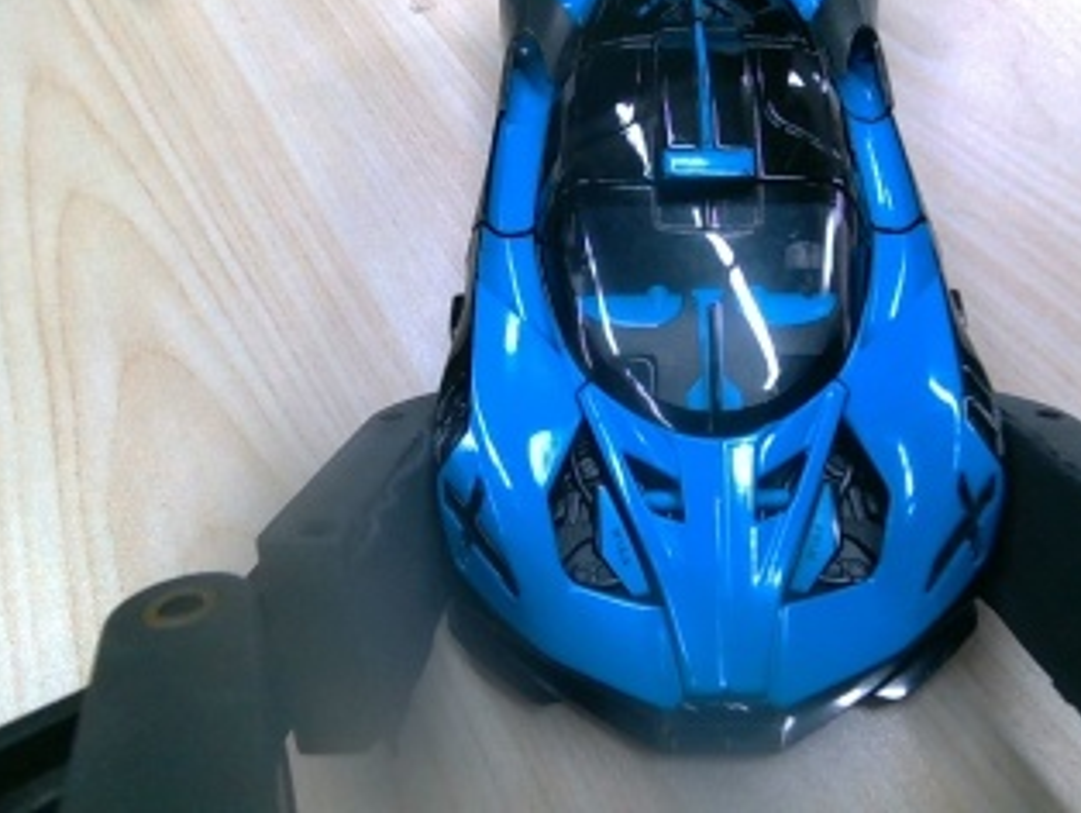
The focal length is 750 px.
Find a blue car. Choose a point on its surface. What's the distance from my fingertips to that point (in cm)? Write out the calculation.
Where the fingertips would meet: at (701, 442), depth ≈ 11.2 cm
Blue car: at (721, 442), depth ≈ 8.6 cm
Ahead = object depth - fingertip depth = 8.6 - 11.2 = -2.6 cm
Right of the fingertips ≈ 0.0 cm
Down from the fingertips ≈ -0.1 cm
Distance = √(ahead² + right² + down²) = √((-2.6)² + 0.0² + (-0.1)²) = 2.6 cm
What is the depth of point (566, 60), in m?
0.107
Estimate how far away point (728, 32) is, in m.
0.098
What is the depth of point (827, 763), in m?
0.091
